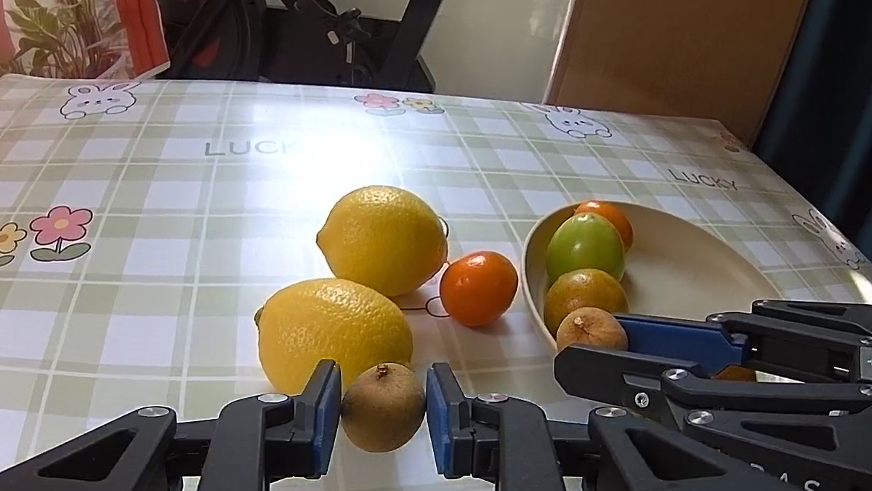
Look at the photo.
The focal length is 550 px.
If the small brown fruit at (384, 402) had been mistakenly moved to exactly where the green apple is, which way would it need to go back in the image, right or left? -> Left
If the camera's view of one object were obstructed by the other after lining them up, which would be doing the obstructing, the small brown fruit at (384, 402) or the green apple? -> The small brown fruit
Taking x to grow rightward, would the offset dx = x_centre - x_object for the green apple be negative or positive? -> Negative
Suppose the small brown fruit at (384, 402) were placed in the lemon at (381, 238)'s spot. Would it appear smaller in the camera image than it does now? -> Yes
